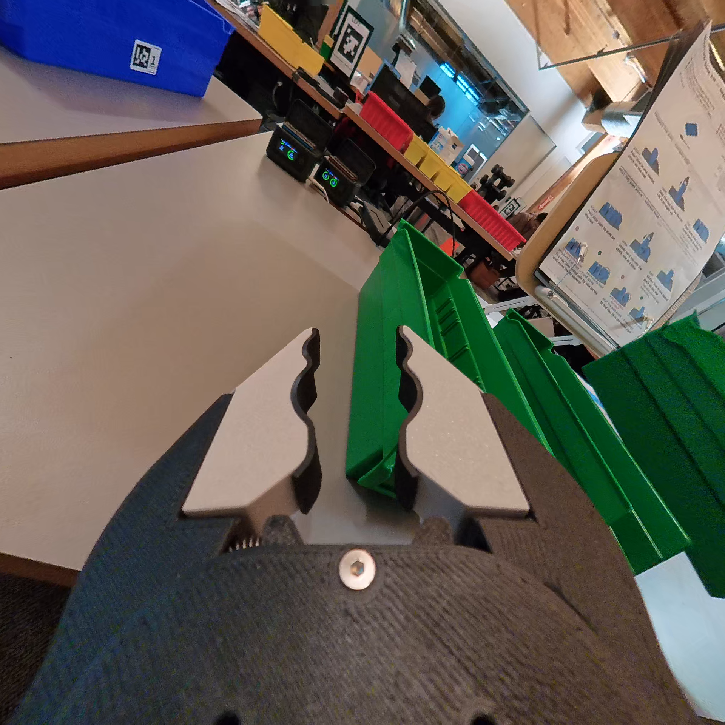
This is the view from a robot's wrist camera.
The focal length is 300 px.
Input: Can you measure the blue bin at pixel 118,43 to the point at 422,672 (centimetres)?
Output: 54.1
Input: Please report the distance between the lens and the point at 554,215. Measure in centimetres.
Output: 48.0
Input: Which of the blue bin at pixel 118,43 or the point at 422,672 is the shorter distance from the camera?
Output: point at 422,672
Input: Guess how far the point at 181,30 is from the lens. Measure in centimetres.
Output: 36.9
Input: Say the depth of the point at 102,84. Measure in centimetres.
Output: 32.3
